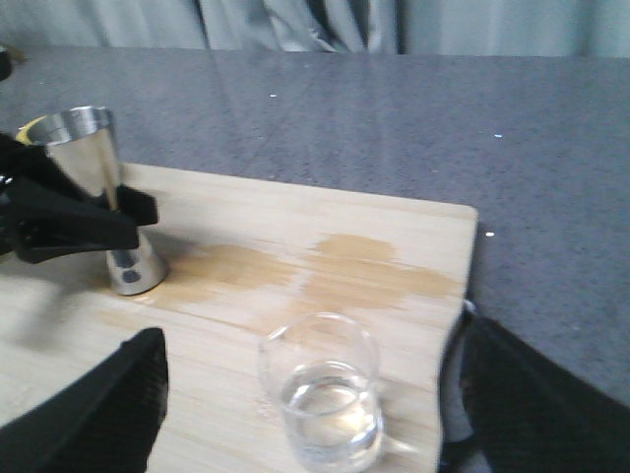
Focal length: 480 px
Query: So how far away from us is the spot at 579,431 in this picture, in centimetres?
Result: 7.1 cm
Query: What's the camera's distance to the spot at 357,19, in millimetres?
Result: 623 mm
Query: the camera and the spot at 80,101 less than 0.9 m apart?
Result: Yep
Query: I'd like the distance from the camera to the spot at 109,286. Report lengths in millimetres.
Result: 328 mm
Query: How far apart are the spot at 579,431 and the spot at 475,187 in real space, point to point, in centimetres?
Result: 34.3 cm
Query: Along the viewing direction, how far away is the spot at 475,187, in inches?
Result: 15.6 in
